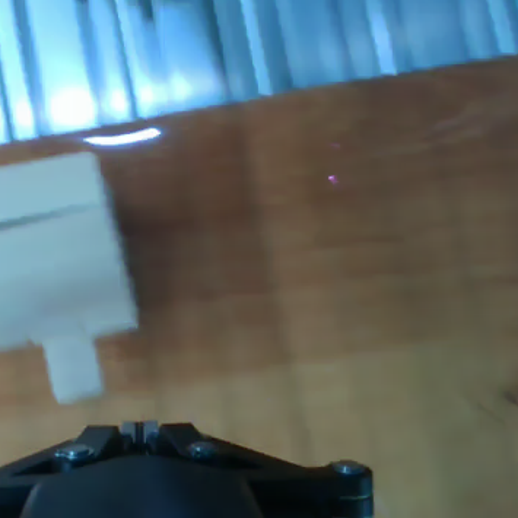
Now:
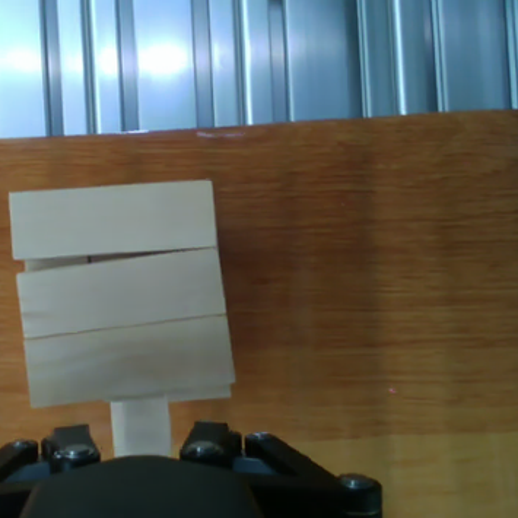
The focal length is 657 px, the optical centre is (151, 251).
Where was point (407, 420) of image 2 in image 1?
[306, 347]
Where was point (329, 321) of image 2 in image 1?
[230, 273]
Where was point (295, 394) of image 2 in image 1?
[210, 338]
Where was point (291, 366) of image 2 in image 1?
[203, 315]
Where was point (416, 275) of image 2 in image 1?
[296, 225]
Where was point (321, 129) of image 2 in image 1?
[203, 115]
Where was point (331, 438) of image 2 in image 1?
[245, 370]
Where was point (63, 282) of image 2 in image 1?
out of view
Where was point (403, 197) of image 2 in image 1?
[277, 163]
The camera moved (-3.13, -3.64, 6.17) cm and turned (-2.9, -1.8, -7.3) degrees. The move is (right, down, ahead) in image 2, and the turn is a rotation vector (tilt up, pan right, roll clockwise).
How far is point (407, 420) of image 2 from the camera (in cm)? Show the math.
Match in image 1: (306, 347)
Lens distortion: small
Corrected for the turn = (306, 347) rotated by (2.9, 1.8, 7.3) degrees = (315, 334)
Shift in x = 315 - 407 = -92 px
Pixels from centre = 315 - 151 = 164 px
Depth = (focal length · move right - pixels from centre · move ahead) / shift = (657 · (-3.13) - 164 · 6.17) / (-92) = (-2056.41 - 1011.88) / (-92) = -3068.29 / (-92) = 33.4 cm
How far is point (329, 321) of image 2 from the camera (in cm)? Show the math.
Match in image 1: (230, 273)
Lens distortion: small
Corrected for the turn = (230, 273) rotated by (2.9, 1.8, 7.3) degrees = (250, 251)
Shift in x = 250 - 329 = -79 px
Pixels from centre = 250 - 151 = 99 px
Depth = (focal length · move right - pixels from centre · move ahead) / shift = (657 · (-3.13) - 99 · 6.17) / (-79) = (-2056.41 - 610.83) / (-79) = -2667.24 / (-79) = 33.8 cm
